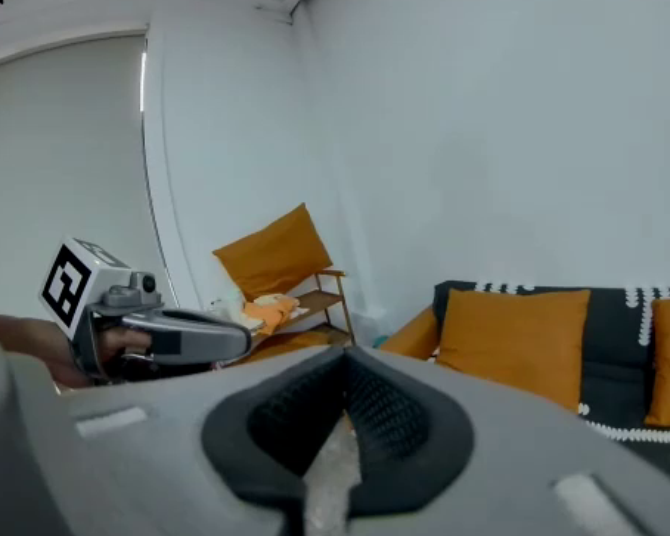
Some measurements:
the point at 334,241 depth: 142 cm.
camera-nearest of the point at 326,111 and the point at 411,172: The point at 411,172.
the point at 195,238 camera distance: 99 cm.
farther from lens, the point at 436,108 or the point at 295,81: The point at 295,81.
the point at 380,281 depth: 138 cm.
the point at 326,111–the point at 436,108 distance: 75 cm.
